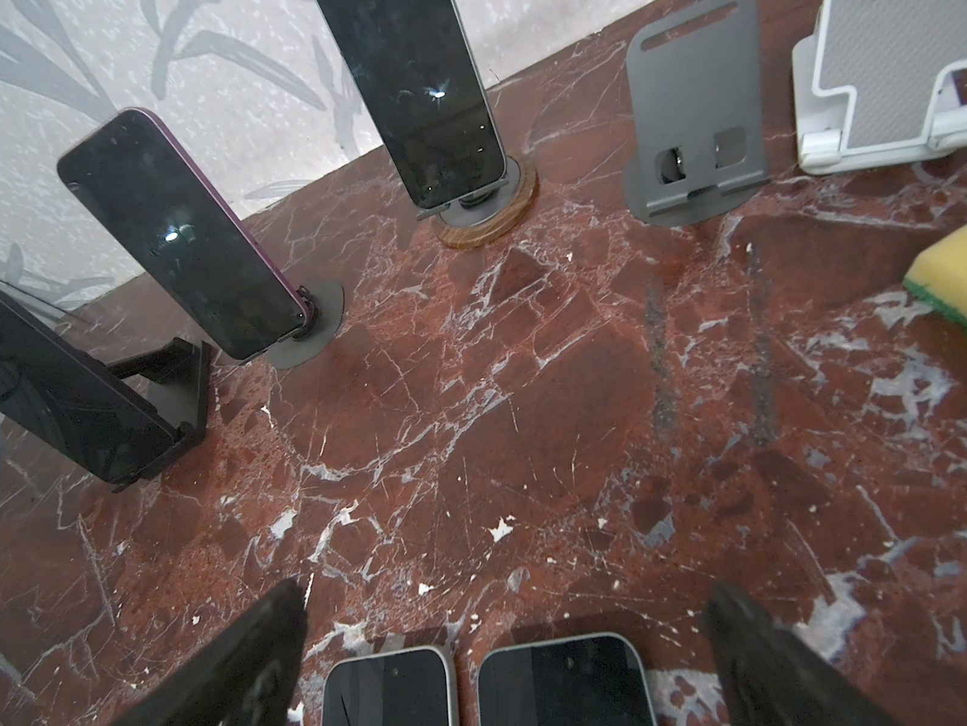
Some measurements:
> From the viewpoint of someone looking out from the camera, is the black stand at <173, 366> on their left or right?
left
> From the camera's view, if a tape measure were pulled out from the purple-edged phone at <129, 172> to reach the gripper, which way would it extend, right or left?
right
